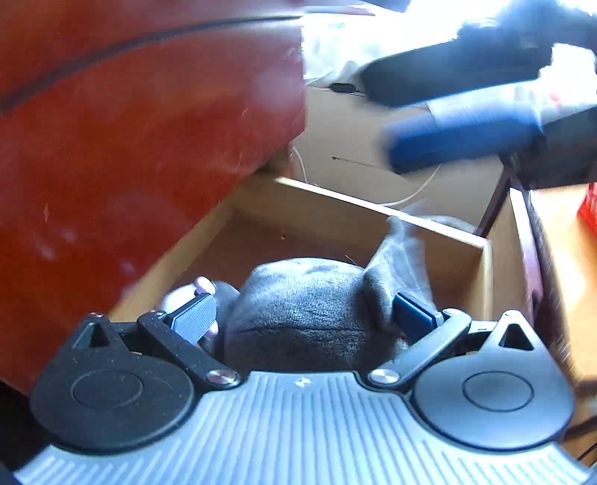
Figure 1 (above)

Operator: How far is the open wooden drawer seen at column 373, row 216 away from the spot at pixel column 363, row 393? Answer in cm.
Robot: 32.4 centimeters
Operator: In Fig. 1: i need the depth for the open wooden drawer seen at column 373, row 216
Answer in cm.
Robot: 36.2 centimeters
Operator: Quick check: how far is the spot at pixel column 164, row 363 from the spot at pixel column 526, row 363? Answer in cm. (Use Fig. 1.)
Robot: 9.7 centimeters
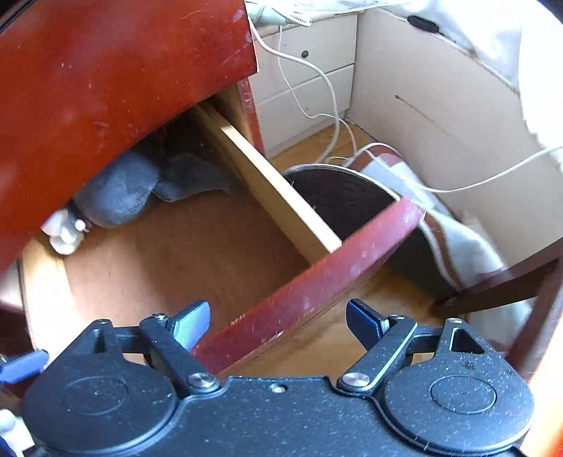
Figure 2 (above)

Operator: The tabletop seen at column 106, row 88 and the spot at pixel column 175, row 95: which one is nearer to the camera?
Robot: the tabletop seen at column 106, row 88
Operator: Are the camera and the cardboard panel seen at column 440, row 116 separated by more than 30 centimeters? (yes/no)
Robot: yes
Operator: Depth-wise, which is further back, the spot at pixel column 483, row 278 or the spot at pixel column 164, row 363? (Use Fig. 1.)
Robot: the spot at pixel column 483, row 278
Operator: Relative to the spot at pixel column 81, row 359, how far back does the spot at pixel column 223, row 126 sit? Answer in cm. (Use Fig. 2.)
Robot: 18.6 centimeters
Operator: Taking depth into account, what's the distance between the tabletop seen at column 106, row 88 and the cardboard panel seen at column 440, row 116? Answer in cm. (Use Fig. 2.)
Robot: 66.0 centimeters
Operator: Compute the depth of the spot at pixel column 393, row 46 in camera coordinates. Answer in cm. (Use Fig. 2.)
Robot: 44.2 centimeters
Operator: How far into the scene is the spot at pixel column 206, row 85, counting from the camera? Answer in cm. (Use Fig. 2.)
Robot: 18.6 centimeters
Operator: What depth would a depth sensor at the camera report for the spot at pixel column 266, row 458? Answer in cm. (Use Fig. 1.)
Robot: 3.8 centimeters
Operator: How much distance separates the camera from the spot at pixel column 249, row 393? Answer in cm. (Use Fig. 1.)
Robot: 5.6 centimeters
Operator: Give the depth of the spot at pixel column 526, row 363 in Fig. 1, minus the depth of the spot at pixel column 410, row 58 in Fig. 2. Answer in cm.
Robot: -38.1 centimeters
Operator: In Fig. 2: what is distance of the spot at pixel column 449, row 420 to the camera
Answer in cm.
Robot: 3.8 centimeters
